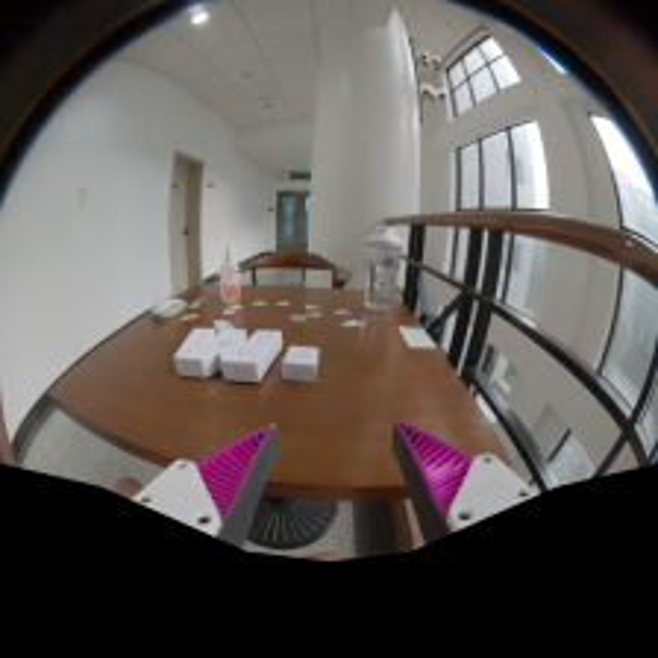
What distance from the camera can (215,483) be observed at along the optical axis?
0.086m

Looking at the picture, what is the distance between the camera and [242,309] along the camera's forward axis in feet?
1.989

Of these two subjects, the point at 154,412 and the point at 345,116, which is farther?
the point at 345,116

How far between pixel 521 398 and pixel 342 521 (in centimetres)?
270.6

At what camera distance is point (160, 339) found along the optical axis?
1.423 ft

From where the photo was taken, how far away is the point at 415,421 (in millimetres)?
273

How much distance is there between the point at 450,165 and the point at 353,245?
583.9 centimetres

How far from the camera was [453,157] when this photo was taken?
4911 mm

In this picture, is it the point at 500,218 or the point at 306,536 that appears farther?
the point at 306,536

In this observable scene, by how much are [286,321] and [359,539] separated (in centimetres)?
80.2

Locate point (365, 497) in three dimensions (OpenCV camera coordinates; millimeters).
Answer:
(33, 155, 196)

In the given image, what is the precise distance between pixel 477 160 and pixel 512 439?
639.2 cm

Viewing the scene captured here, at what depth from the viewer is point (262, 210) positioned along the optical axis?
6.310 m

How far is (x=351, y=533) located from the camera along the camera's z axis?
0.700m

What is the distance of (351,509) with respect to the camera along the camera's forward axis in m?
0.803

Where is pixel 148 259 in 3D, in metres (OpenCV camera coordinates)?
(-2.056, -0.775, 2.298)

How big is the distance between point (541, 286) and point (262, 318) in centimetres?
414.2

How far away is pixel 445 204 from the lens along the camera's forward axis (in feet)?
18.128

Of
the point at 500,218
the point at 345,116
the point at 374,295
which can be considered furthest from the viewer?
the point at 345,116

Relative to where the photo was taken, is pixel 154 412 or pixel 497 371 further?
pixel 497 371

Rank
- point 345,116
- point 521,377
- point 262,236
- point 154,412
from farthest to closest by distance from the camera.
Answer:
point 262,236 > point 521,377 > point 345,116 > point 154,412

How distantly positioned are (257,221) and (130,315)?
469.3 cm

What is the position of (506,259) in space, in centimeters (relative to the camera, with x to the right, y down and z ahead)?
(327.5, -126.2, 378.9)
